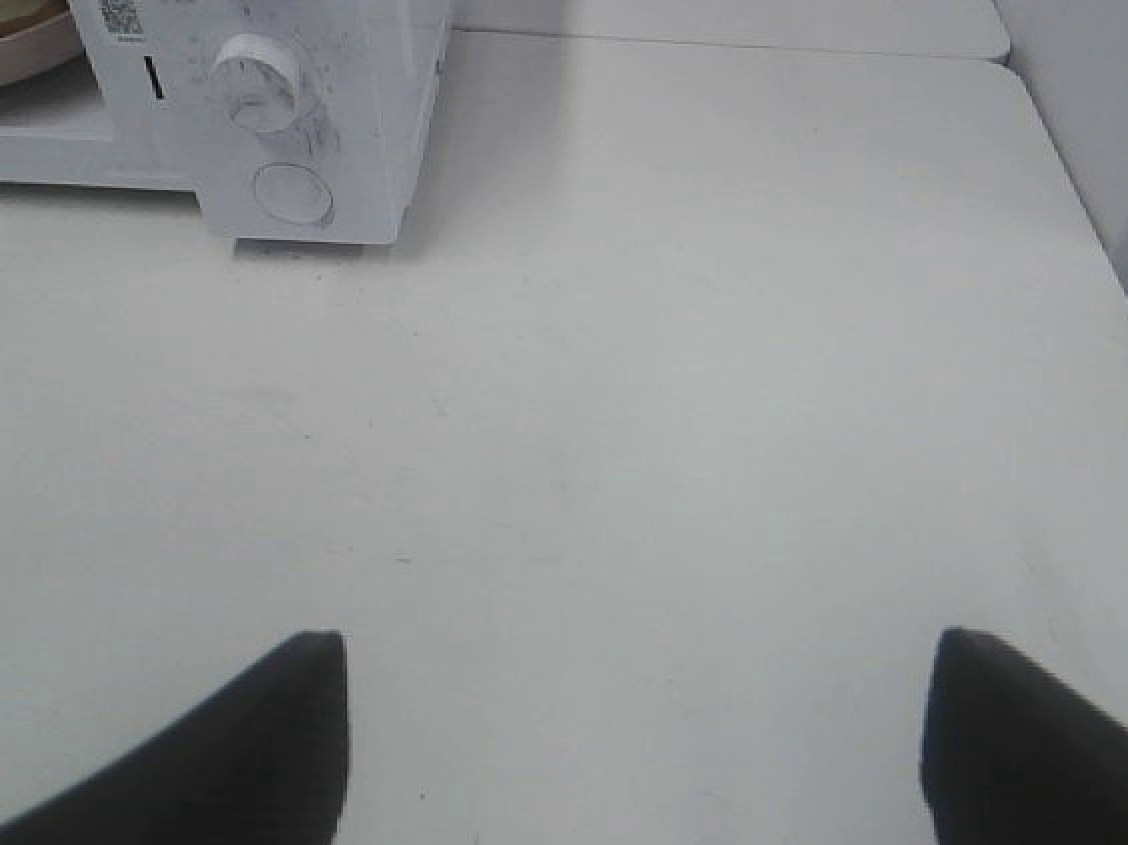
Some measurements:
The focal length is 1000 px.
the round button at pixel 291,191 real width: 4 centimeters
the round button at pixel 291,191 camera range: 48 centimeters
